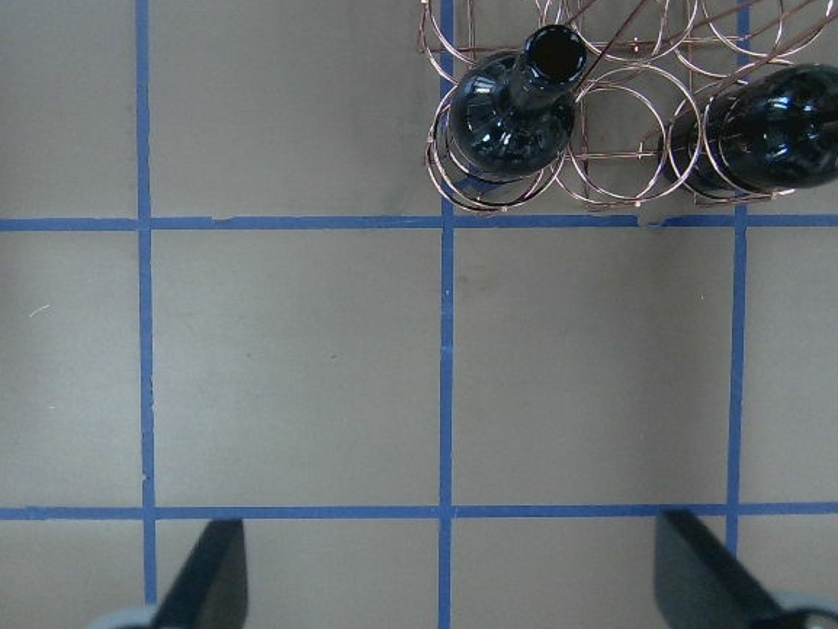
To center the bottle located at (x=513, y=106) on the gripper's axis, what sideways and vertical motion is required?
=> right: 4.9 cm; up: 13.1 cm
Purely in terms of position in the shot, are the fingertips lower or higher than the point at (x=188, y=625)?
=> higher
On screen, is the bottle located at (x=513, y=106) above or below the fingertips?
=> above
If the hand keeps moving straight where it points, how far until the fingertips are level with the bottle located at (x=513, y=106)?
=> approximately 20.1 cm
